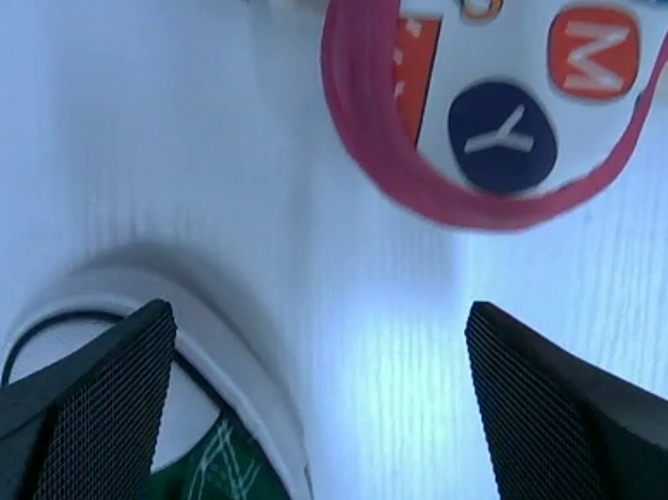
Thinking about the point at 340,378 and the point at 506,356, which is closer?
the point at 506,356

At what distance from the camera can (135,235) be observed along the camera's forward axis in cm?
22.8

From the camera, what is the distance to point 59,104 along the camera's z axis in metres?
0.22

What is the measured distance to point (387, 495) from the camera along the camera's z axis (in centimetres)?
24.6

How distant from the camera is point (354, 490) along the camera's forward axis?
246mm

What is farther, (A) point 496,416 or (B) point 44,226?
(B) point 44,226

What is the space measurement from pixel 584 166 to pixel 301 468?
138mm

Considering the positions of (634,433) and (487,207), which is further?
(487,207)

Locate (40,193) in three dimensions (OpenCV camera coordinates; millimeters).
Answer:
(-98, -19, 226)

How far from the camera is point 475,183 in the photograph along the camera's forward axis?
0.16 metres

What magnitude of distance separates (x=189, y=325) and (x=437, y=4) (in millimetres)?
116

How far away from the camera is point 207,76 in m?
0.22

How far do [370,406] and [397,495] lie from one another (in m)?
0.04

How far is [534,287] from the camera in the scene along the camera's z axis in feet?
0.76

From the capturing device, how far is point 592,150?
0.15 metres

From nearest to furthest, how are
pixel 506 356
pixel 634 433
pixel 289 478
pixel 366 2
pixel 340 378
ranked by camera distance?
1. pixel 634 433
2. pixel 506 356
3. pixel 366 2
4. pixel 289 478
5. pixel 340 378

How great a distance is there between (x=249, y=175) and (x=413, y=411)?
10.0 centimetres

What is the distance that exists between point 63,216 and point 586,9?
0.17 meters

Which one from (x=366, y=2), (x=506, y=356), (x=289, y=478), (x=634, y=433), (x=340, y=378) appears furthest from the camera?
(x=340, y=378)

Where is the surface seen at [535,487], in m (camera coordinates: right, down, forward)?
(0.031, 0.036, 0.104)

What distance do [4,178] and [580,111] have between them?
0.18 metres

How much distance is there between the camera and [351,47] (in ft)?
0.51

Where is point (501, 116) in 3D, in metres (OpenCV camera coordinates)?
(0.038, -0.030, 0.153)
